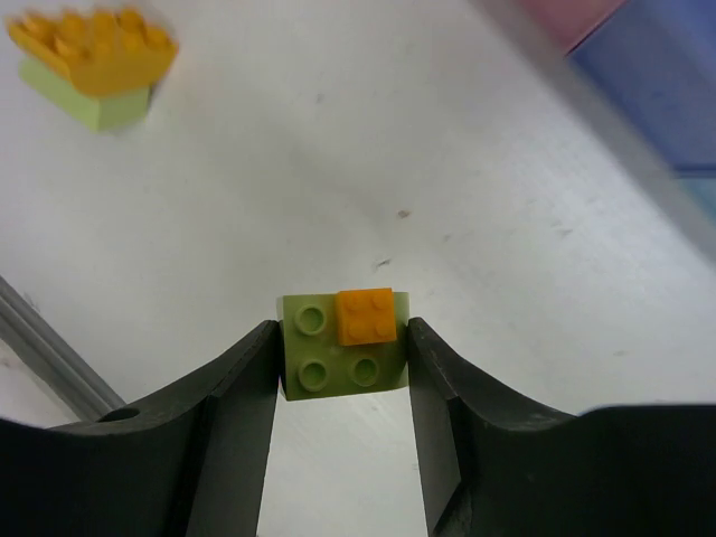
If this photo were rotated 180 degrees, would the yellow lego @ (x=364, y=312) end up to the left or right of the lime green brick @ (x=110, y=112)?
left
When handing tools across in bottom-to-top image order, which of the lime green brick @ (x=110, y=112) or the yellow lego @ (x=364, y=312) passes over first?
the yellow lego
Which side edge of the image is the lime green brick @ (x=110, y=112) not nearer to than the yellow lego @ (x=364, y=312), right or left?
right
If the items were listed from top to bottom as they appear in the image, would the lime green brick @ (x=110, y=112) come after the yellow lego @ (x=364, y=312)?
no
